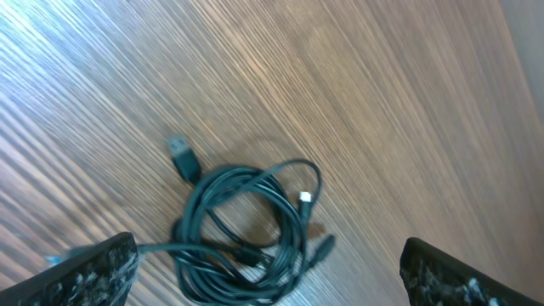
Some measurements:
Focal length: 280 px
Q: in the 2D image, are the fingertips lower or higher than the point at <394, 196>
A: In the 2D image, the fingertips appear lower than the point at <394, 196>.
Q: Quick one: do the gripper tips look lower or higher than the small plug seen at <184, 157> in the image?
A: In the image, the gripper tips appear lower than the small plug seen at <184, 157>.
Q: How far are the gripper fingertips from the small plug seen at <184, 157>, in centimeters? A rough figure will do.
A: About 11cm from the small plug seen at <184, 157>.
